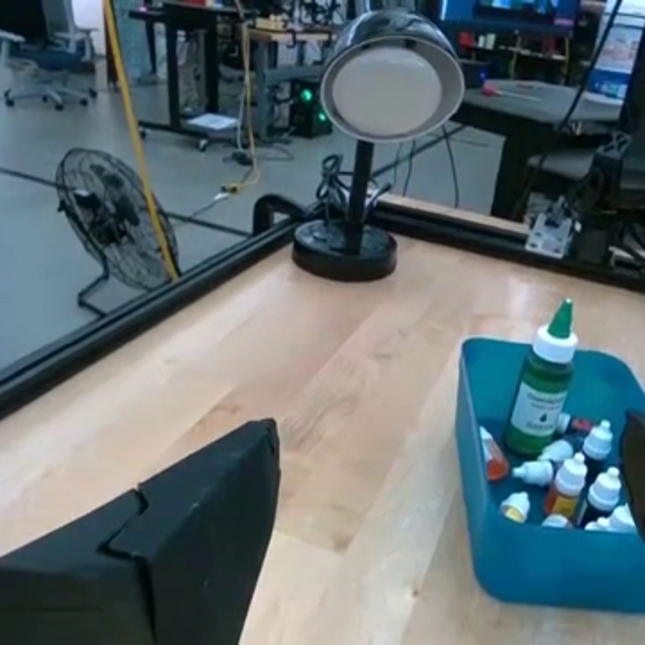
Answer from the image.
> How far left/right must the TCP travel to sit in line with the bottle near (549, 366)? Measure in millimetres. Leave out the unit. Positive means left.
-87
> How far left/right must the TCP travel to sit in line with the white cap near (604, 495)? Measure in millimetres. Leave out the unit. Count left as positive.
-112
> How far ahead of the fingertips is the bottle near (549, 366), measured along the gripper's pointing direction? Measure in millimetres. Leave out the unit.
236
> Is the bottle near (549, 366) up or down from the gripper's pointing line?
down
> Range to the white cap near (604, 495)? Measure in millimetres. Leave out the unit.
333
